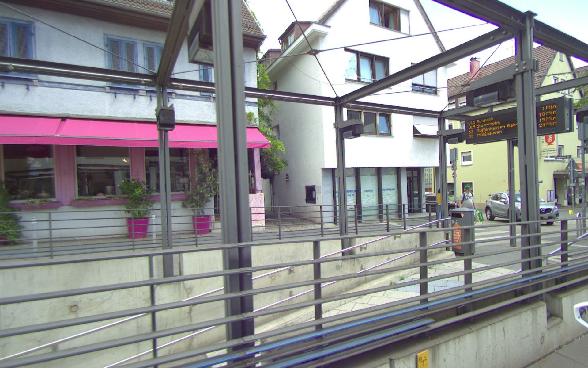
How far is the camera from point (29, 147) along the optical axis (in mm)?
11379

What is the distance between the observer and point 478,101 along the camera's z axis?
10.6 ft

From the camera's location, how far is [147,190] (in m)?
12.3

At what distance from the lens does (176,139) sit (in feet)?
30.8

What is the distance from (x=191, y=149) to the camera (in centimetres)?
1086

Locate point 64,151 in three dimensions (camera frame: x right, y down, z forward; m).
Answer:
(-7.03, -1.00, 9.14)

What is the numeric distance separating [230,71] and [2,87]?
10872 millimetres

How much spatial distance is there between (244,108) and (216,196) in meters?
0.45

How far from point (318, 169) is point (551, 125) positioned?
9.38 meters

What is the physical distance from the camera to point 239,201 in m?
12.1

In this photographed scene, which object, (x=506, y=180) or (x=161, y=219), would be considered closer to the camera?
(x=161, y=219)

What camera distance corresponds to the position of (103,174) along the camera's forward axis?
12.6 meters

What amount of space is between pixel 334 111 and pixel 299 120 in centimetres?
1002

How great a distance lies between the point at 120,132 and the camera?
8.78m

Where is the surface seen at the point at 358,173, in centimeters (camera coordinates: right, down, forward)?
(303, -62, 1476)

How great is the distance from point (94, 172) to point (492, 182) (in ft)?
95.5

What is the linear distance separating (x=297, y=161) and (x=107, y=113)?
8.60 metres

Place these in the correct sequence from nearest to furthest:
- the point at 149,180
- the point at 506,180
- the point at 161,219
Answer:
the point at 161,219 < the point at 149,180 < the point at 506,180

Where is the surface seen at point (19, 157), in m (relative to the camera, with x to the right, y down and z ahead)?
(-12.61, -1.27, 13.71)

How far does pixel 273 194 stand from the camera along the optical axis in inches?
741

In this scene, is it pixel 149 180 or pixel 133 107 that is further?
pixel 149 180

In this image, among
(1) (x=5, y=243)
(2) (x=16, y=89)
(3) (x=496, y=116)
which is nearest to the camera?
(3) (x=496, y=116)

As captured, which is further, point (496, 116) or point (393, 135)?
point (393, 135)
